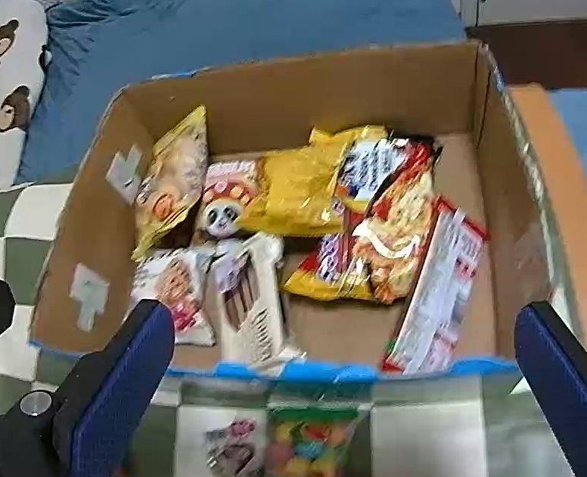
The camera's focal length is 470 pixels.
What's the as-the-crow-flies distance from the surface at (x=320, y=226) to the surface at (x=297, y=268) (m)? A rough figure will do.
0.04
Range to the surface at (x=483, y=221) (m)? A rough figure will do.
0.35
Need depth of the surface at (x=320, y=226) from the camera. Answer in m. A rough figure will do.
0.33
